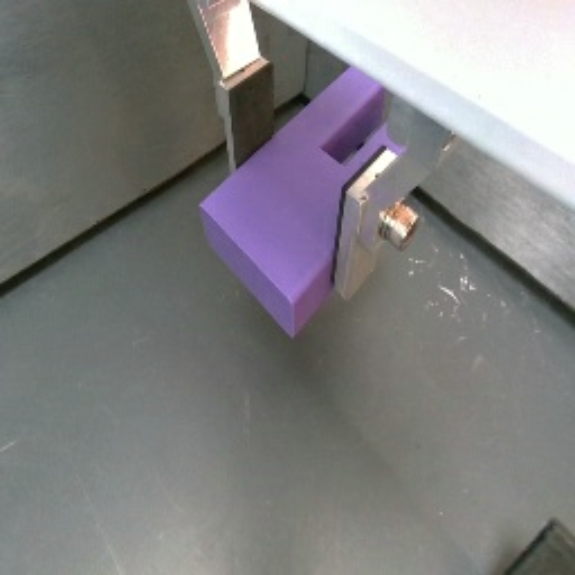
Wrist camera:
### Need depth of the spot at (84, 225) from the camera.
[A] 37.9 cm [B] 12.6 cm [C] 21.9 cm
[C]

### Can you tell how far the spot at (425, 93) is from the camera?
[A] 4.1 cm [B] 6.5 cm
[B]

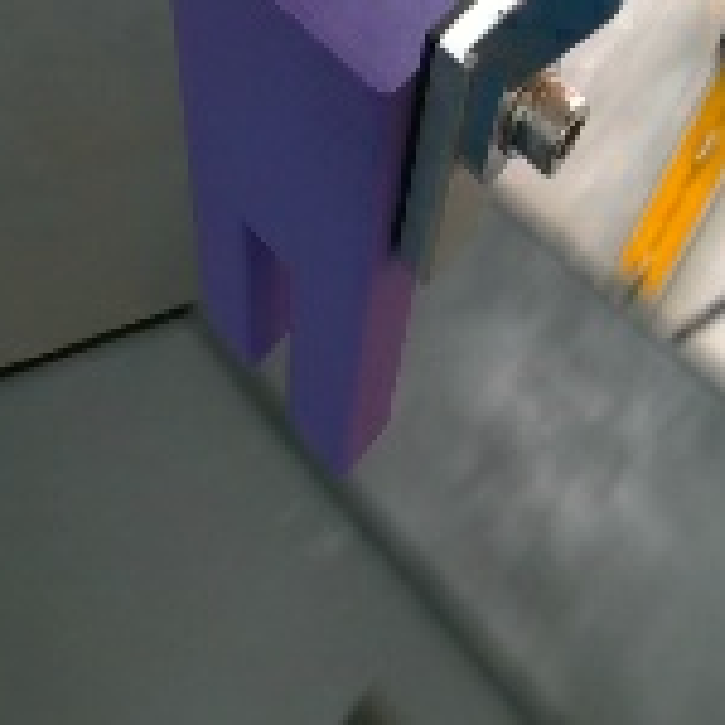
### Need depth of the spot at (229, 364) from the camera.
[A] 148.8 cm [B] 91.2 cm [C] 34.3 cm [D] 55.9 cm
[D]

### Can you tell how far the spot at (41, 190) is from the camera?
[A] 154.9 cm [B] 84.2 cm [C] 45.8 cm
[C]

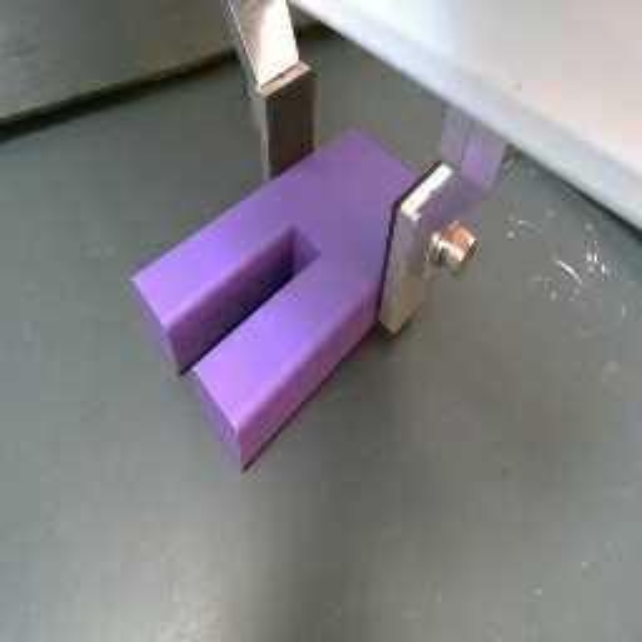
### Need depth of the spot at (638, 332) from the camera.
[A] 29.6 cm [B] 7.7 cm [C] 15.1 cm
[C]

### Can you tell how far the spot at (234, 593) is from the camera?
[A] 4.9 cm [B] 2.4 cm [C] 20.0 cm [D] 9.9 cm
[D]

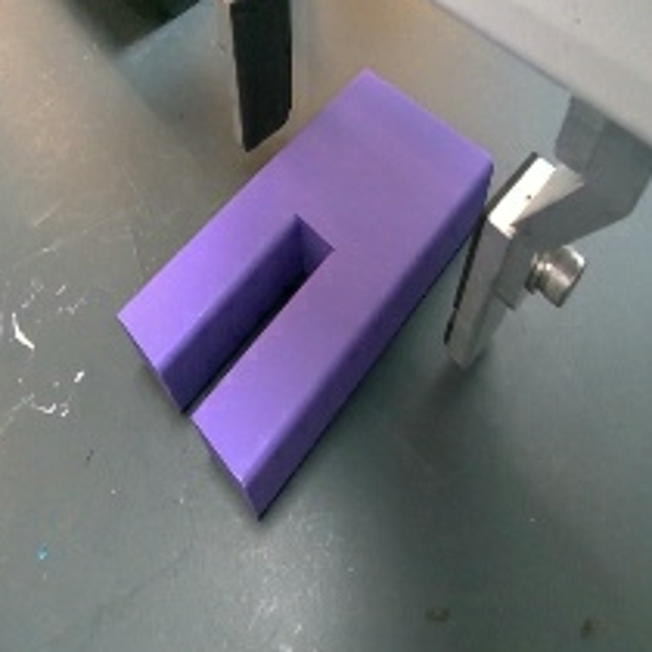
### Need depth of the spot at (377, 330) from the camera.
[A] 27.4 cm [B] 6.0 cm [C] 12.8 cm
[C]

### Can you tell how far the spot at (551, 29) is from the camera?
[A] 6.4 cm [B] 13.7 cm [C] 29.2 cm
[A]

